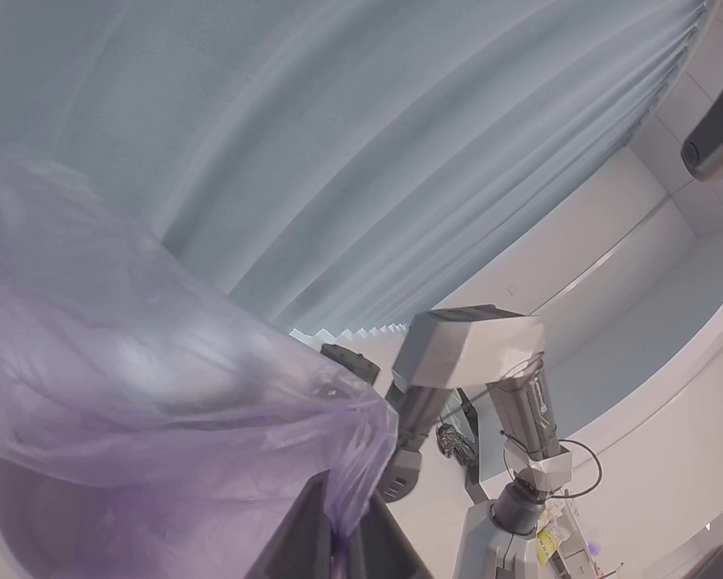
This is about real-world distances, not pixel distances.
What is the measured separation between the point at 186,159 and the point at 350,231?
365mm

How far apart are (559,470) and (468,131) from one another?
22.97 inches

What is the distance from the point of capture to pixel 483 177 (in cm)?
74.9

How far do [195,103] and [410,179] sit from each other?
39.9cm

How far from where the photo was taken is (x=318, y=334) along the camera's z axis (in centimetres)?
111.6

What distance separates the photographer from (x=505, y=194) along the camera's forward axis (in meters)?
1.023

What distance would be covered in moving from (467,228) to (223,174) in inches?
38.38

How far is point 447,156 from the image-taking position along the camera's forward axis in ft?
1.663

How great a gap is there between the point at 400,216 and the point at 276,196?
15.41 inches

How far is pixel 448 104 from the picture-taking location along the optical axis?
0.451 m

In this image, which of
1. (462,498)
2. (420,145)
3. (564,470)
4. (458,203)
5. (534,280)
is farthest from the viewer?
(534,280)

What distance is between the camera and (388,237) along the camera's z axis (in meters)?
0.723

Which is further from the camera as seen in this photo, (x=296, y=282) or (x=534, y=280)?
(x=534, y=280)

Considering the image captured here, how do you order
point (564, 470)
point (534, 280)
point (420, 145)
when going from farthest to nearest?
point (534, 280) → point (420, 145) → point (564, 470)

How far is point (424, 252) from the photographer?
3.423 feet

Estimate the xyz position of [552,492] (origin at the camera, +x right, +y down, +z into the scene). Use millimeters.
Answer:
(303, 293, 309)

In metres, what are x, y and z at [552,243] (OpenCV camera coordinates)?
(1.614, -0.430, 2.135)

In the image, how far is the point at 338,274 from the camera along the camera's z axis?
76.2 cm

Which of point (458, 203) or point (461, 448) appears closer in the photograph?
point (458, 203)

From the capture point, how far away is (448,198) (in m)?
0.713

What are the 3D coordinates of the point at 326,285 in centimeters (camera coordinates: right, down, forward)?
(-9.6, -1.2, 77.1)

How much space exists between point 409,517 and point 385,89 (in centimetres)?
117.1

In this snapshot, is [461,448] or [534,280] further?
[534,280]
